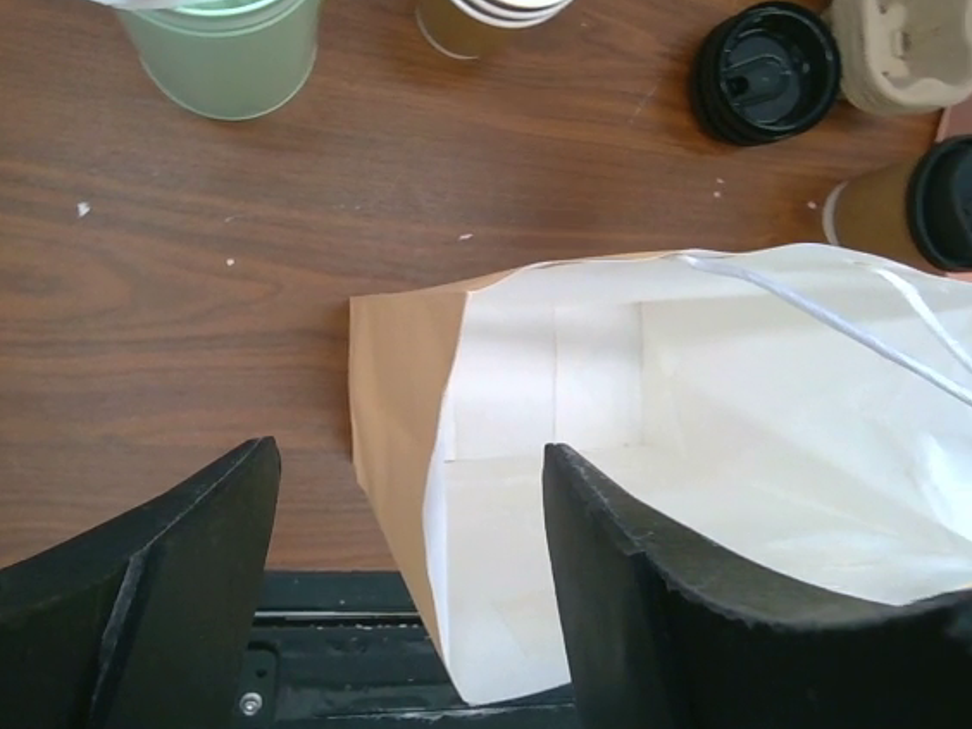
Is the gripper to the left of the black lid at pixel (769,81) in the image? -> yes
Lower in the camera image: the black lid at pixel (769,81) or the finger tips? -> the finger tips
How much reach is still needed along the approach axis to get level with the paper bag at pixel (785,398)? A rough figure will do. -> about 12 centimetres
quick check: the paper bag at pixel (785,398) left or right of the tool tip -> right
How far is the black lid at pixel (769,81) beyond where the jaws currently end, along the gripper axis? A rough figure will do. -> about 36 centimetres
